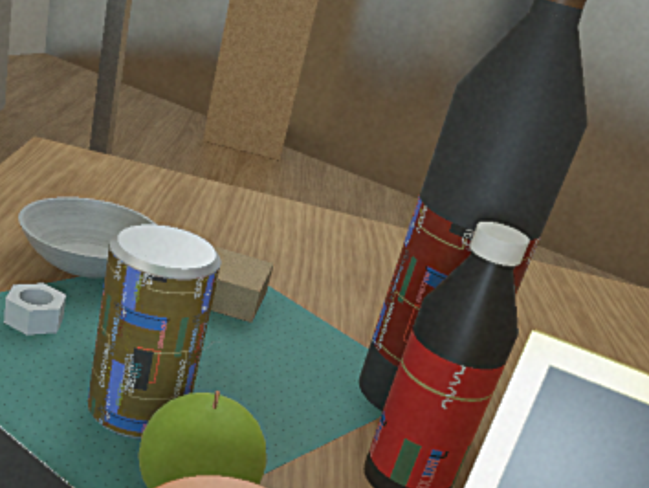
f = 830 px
Estimate the distance that separates the box at <241, 285> and the bottle at <448, 373>.
=> About 9.7 in.
Estimate the camera's range to the bottle at <448, 373>.
=> About 18.9 in.
What distance is the box at <241, 285> from the camera at?
=> About 26.7 in.
Q: distance between the surface at <169, 217> and the surface at <605, 312>?
=> About 19.0 in.
